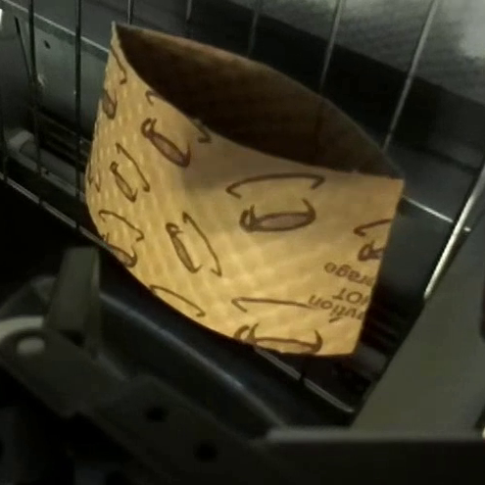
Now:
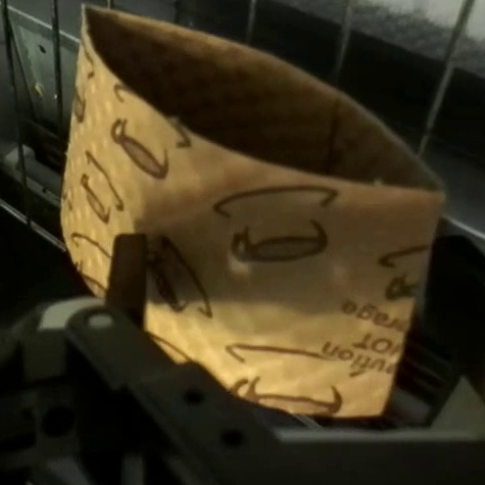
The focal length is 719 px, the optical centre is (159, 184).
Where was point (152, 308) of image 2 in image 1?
[171, 270]
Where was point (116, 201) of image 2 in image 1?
[143, 184]
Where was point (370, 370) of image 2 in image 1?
[345, 317]
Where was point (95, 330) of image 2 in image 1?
on the gripper
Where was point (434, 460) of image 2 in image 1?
on the gripper
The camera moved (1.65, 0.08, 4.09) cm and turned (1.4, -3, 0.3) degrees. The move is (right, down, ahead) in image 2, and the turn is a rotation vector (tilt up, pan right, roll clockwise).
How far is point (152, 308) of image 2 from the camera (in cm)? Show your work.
Same point in image 1: (171, 270)
Lens distortion: small
Corrected for the turn = (171, 270) rotated by (-1.4, 3, -0.3) degrees = (209, 288)
Disparity in x = 209 - 152 = 57 px
Pixels from centre = 209 - 159 = 50 px
Depth = (focal length * move right - pixels from centre * move ahead) / disparity = (719 * 1.65 - 50 * 4.09) / 57 = (1186.35 - 204.5) / 57 = 981.85 / 57 = 17.2 cm
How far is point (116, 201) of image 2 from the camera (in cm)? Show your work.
Same point in image 1: (143, 184)
Lens distortion: small
Corrected for the turn = (143, 184) rotated by (-1.4, 3, -0.3) degrees = (181, 202)
Disparity in x = 181 - 116 = 65 px
Pixels from centre = 181 - 159 = 22 px
Depth = (focal length * move right - pixels from centre * move ahead) / disparity = (719 * 1.65 - 22 * 4.09) / 65 = (1186.35 - 89.98) / 65 = 1096.37 / 65 = 16.9 cm
